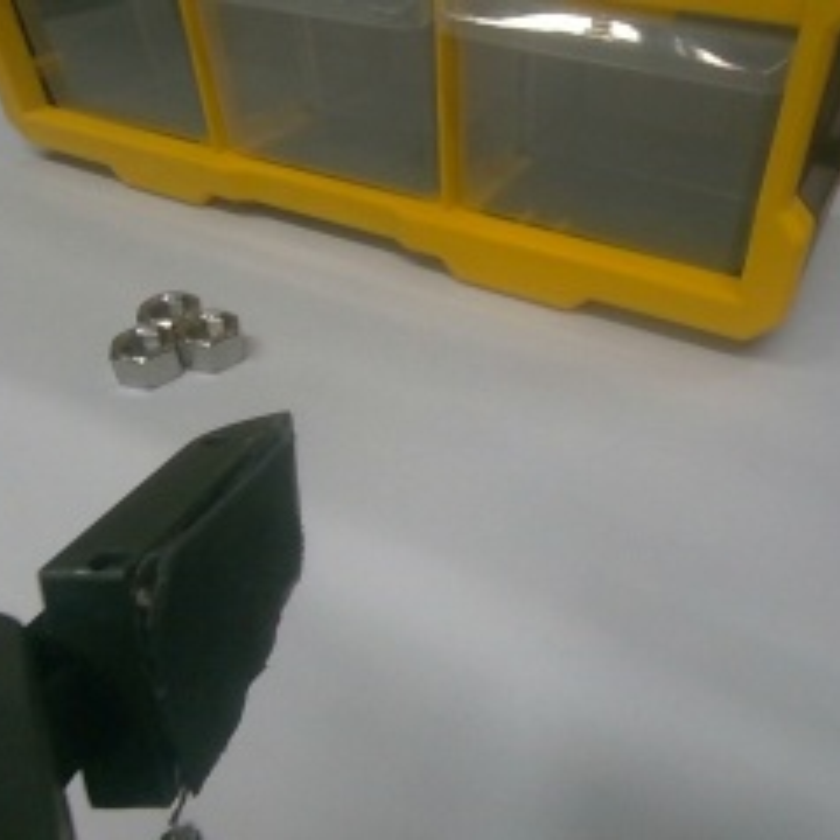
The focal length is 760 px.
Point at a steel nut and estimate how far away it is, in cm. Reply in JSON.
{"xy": [215, 344], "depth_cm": 25.7}
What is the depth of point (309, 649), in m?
0.183
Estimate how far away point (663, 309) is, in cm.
27.2
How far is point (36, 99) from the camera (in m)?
0.380
